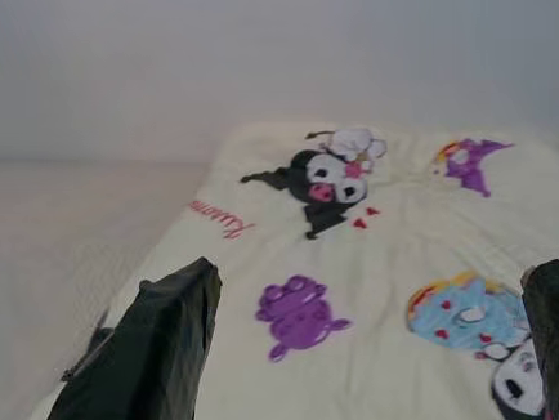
The depth of pixel (496, 142) is 82.2 cm.
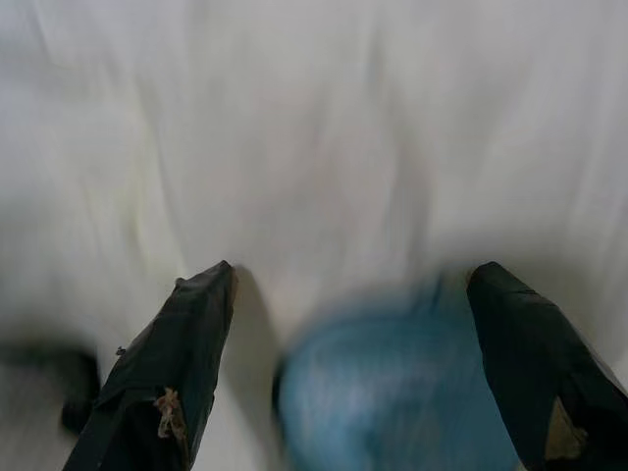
The depth of pixel (536, 46) is 8.8 cm.
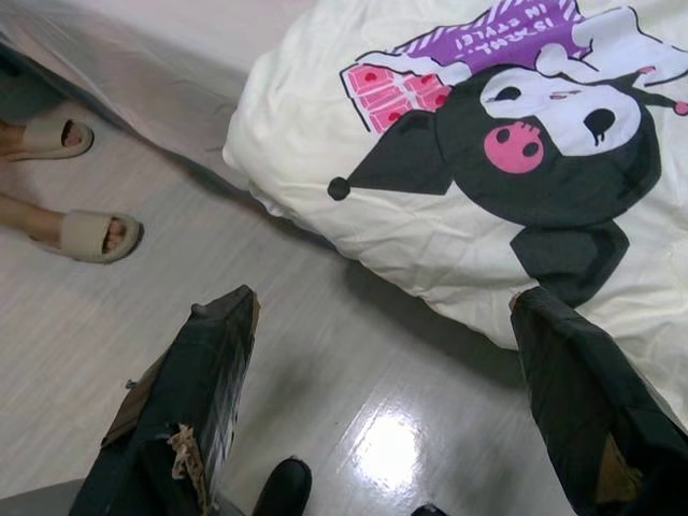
The depth of pixel (493, 474) is 64.7 cm.
